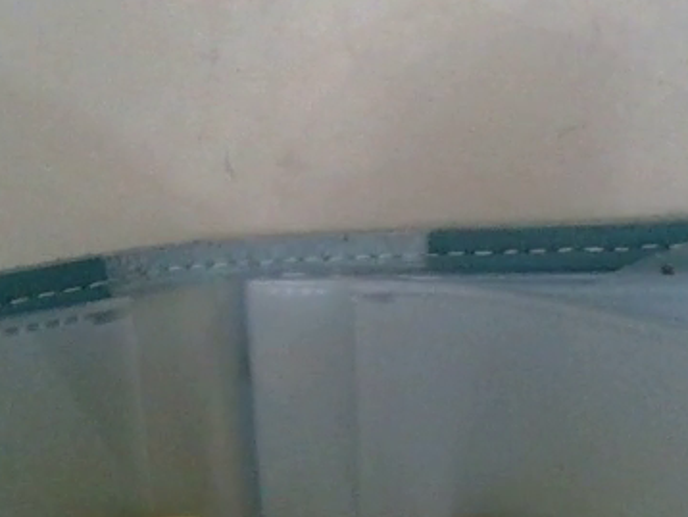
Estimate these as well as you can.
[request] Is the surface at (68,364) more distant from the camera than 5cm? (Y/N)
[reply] Y.
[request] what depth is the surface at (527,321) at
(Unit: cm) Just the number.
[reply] 8.6
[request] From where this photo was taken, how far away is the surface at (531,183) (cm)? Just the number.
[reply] 8.9
